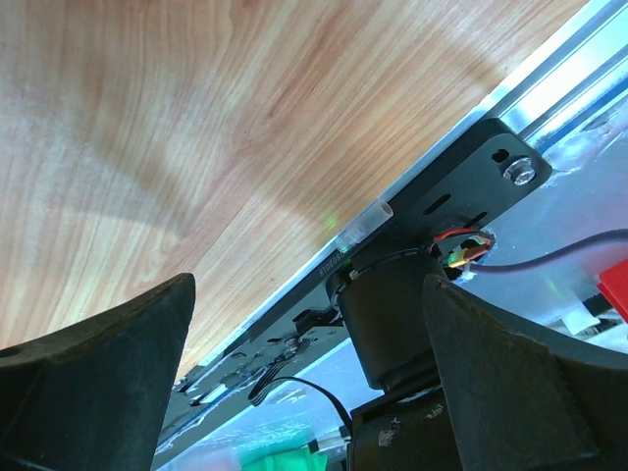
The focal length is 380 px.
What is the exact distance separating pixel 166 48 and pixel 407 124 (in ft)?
0.293

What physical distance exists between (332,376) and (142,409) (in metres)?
0.347

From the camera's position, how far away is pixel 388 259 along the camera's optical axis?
7.73 inches

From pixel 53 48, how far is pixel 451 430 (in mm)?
163

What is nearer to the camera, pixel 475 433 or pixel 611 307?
pixel 475 433

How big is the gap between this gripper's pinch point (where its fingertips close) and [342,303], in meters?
0.058

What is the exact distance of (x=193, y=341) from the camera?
9.66 inches

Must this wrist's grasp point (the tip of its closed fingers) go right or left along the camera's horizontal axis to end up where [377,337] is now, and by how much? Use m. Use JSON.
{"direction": "right", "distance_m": 0.037}

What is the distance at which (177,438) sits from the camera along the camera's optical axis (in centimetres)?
42.7

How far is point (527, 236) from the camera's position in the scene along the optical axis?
0.906 ft

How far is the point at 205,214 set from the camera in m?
0.152

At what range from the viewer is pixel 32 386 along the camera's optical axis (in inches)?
2.50

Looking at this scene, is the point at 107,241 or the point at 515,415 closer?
the point at 515,415

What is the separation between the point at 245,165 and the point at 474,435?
11.0 cm

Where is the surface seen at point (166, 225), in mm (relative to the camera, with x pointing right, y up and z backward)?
(-57, 3, -150)

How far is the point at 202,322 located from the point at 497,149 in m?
0.184

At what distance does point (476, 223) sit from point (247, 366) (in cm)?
21.3

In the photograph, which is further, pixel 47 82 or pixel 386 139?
pixel 386 139

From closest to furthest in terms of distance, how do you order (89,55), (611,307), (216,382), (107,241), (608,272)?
(89,55) → (107,241) → (216,382) → (608,272) → (611,307)

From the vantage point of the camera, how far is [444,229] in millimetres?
212

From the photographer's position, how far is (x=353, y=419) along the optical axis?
16.9cm

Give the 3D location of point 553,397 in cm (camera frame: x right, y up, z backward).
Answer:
(4.5, -3.1, -7.0)

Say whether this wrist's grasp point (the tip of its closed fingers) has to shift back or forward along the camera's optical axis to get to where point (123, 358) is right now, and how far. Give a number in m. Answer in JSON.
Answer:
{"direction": "back", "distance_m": 0.055}

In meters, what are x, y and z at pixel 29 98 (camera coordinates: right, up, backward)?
(-0.072, 0.034, -0.097)

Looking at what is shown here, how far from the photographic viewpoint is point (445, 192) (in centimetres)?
19.1

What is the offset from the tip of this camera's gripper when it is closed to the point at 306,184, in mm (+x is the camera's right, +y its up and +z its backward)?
(5, 39, -8)

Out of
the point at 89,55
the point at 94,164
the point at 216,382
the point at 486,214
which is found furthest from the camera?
the point at 216,382
